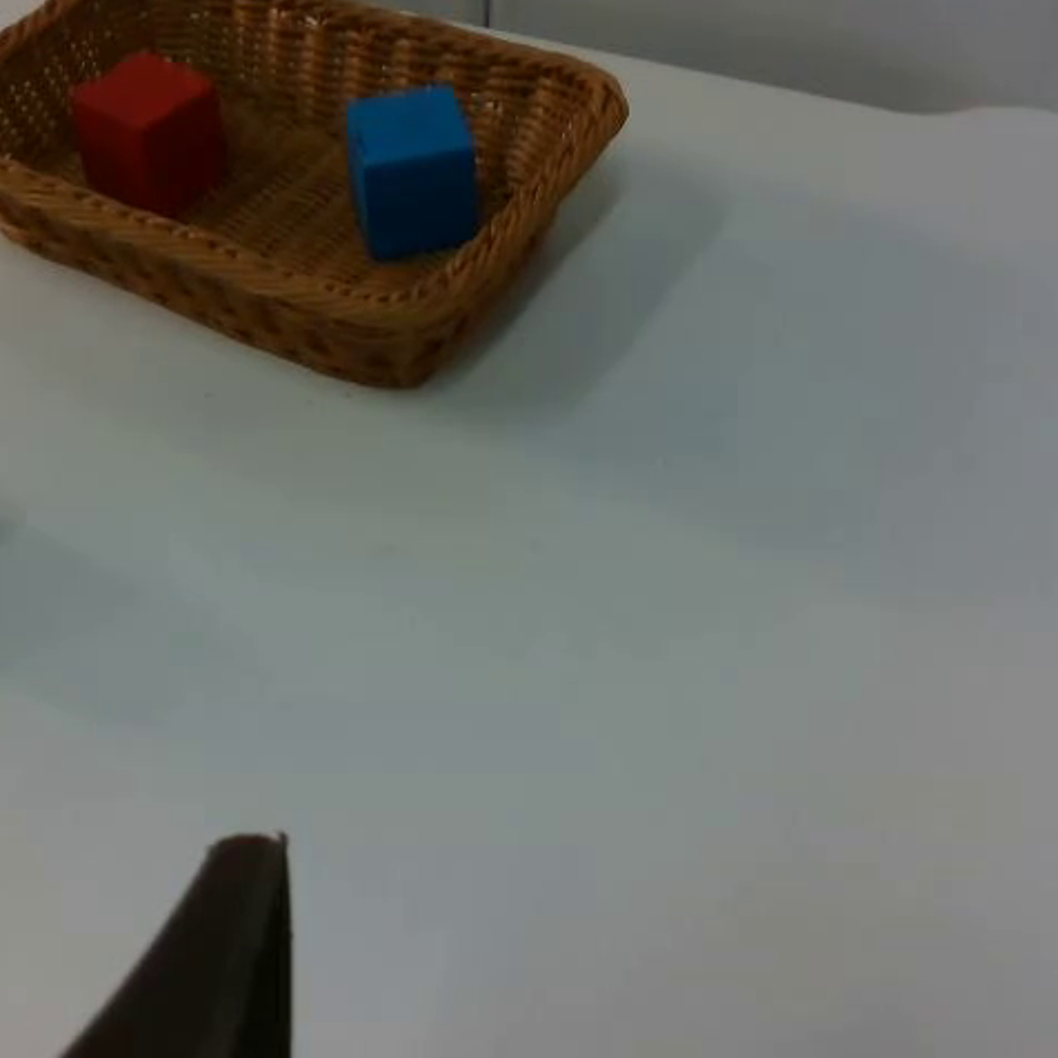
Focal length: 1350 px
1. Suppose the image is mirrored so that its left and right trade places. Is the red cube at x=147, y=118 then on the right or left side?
Right
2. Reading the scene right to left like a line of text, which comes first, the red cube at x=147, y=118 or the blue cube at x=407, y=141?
The blue cube
